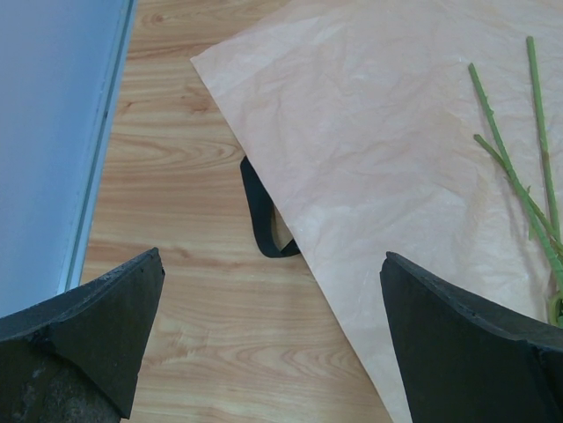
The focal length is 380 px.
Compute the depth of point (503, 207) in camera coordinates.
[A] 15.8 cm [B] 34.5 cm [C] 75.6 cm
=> B
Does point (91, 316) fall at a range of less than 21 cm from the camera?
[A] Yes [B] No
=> A
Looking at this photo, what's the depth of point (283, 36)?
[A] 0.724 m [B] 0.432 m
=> B
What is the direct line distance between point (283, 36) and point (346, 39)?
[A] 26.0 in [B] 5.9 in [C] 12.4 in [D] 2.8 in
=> D
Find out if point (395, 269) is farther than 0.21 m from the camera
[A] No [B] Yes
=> A
